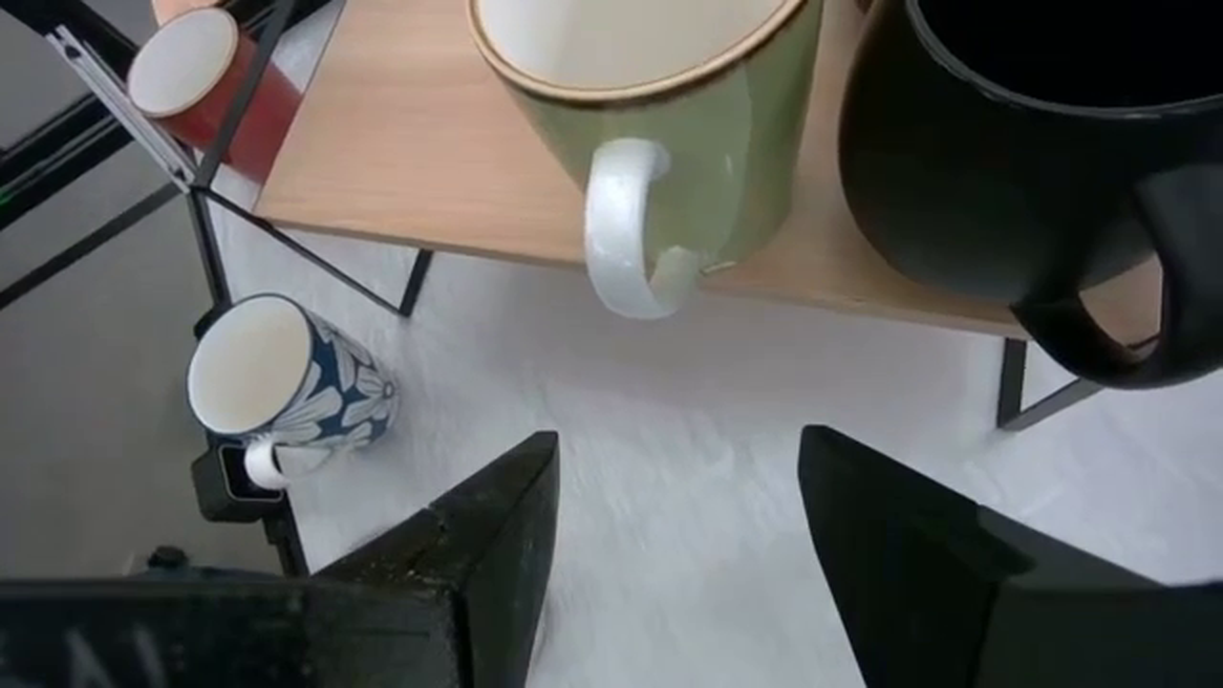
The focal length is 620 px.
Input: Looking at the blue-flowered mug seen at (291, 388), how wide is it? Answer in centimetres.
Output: Around 10.3 cm across.
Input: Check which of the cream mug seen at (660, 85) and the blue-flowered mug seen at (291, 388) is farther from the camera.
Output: The blue-flowered mug is the more distant one.
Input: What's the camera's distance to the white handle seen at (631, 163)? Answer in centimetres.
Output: That's 15.2 cm.
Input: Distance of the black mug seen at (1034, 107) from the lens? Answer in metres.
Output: 0.126 m from the camera.
